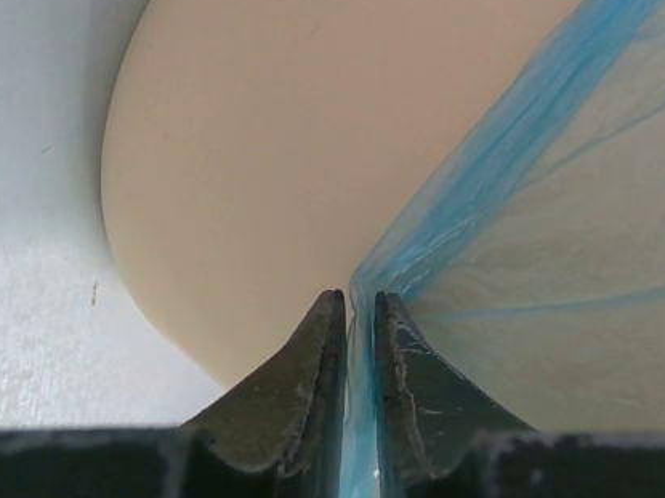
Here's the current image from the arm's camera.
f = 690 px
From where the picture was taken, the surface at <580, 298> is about 144 millimetres away.
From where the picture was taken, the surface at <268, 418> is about 81 millimetres away.
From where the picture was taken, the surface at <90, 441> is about 34 millimetres away.
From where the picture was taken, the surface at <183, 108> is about 180 millimetres away.
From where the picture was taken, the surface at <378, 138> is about 153 millimetres away.
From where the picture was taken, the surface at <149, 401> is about 319 millimetres away.
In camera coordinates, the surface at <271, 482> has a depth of 43 millimetres.
